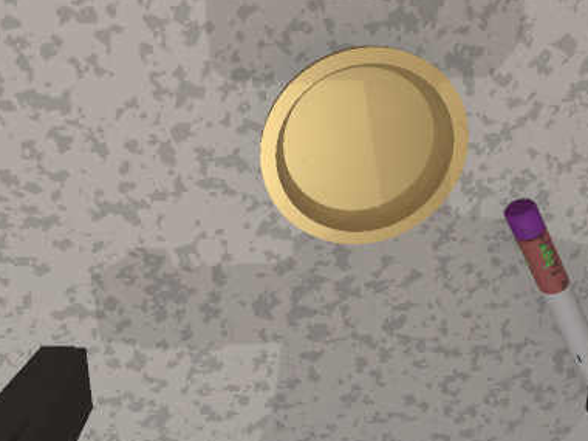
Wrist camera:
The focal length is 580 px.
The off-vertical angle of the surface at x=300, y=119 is 90°.
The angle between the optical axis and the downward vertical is 30°.
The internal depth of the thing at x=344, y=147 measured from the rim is 0.8 cm.
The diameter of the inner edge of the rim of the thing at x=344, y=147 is 5.0 cm.
